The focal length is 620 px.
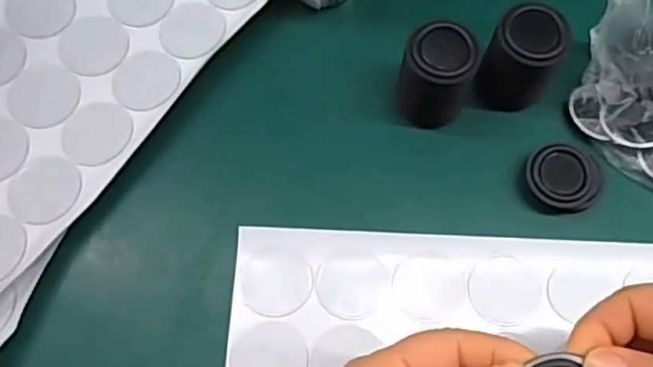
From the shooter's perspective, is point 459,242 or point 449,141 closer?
point 459,242

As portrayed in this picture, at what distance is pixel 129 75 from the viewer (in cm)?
37.1

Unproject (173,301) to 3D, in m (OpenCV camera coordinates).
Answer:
(-0.080, 0.062, 0.329)

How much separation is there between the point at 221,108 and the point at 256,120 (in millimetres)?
21

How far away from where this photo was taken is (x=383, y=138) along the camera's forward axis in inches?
14.73

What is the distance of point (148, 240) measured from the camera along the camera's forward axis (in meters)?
0.340

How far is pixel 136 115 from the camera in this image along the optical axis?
35.8 cm

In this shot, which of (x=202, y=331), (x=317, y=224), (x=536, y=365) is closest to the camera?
(x=536, y=365)

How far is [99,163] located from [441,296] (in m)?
0.201

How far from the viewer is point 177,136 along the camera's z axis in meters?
0.353

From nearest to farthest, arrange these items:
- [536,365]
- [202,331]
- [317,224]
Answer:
1. [536,365]
2. [202,331]
3. [317,224]

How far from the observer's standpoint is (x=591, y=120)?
0.352m

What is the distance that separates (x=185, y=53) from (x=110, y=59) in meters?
0.045

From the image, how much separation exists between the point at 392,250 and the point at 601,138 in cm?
13.9

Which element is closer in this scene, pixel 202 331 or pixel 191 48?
pixel 202 331

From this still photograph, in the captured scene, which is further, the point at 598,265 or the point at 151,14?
the point at 151,14

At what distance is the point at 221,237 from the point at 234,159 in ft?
0.148

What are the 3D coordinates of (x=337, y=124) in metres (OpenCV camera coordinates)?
(0.007, -0.035, 0.371)

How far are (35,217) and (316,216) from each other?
151 mm

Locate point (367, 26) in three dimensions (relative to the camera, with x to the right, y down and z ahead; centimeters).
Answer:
(2.6, -9.8, 39.0)

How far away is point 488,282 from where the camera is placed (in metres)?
0.327

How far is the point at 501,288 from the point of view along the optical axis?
0.325 m

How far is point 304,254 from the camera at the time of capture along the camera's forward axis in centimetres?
33.8
